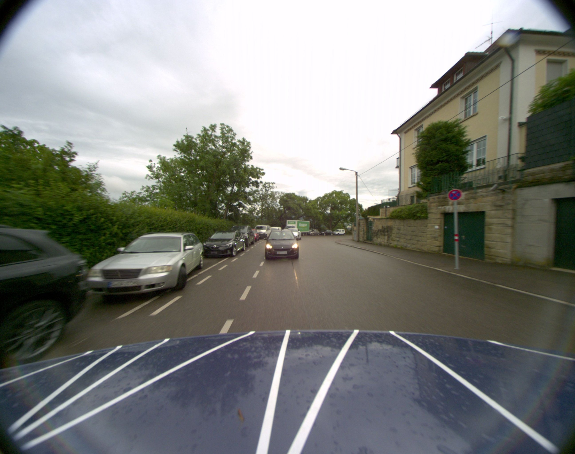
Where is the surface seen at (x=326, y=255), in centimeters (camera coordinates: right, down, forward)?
(222, 155, 1183)

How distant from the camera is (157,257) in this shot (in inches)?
217

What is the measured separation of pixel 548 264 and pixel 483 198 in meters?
3.07

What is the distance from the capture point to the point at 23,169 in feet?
22.1

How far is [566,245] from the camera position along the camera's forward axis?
6192 millimetres

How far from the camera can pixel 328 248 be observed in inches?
620

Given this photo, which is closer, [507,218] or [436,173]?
[507,218]

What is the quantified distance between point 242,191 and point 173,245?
20360mm

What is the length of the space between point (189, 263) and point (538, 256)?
11308mm

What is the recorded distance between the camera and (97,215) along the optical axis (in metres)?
7.19

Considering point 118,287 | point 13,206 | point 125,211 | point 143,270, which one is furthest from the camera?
point 125,211

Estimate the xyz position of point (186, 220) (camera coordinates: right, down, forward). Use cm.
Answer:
(-689, -60, 1362)

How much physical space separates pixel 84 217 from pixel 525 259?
15.3m

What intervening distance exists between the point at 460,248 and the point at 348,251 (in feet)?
19.5

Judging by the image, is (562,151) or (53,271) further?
(562,151)

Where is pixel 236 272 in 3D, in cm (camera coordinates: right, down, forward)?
(-203, 166, 782)

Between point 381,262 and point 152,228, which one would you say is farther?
point 152,228

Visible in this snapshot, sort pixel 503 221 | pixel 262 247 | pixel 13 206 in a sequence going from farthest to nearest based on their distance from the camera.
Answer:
pixel 262 247 > pixel 503 221 > pixel 13 206

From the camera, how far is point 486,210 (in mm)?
8279

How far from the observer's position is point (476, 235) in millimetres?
9052

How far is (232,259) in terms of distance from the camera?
11.1m

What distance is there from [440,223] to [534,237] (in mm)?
4021

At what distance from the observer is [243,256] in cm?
1194
